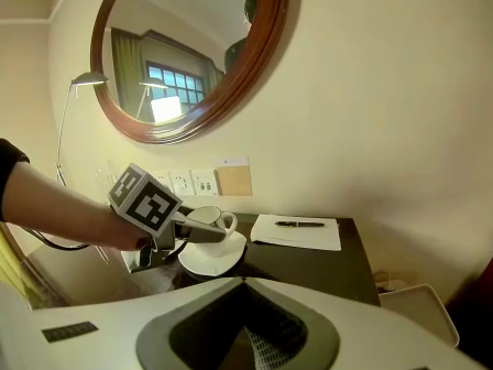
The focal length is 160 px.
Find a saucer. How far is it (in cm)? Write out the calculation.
Location: (198, 262)
Opposite edges: (182, 264), (243, 249)
Size in pixels = √((243 - 182)² + (264 - 249)²) = 63 px
True size ≈ 13.7 cm
Depth = focal length · true size / size in pixels = 160 · 13.7 / 63 = 34.8 cm
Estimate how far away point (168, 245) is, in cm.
23.3
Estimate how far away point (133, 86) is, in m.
0.45
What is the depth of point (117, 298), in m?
0.26
